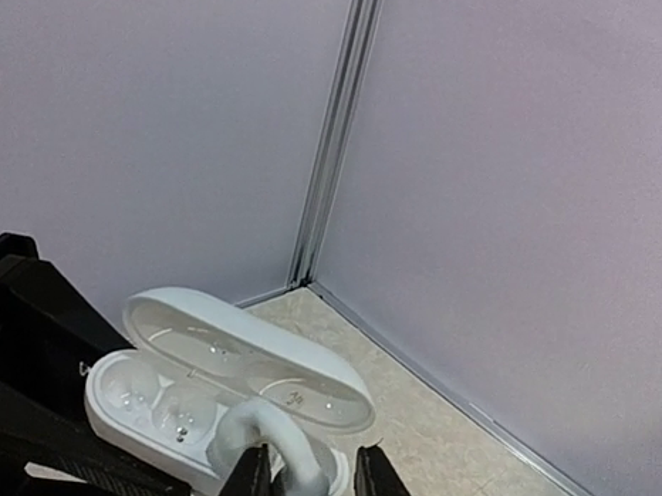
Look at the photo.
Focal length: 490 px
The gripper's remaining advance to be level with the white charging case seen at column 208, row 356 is 2.6cm.
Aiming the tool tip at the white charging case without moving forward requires 2.5cm to the left and 1.0cm up.
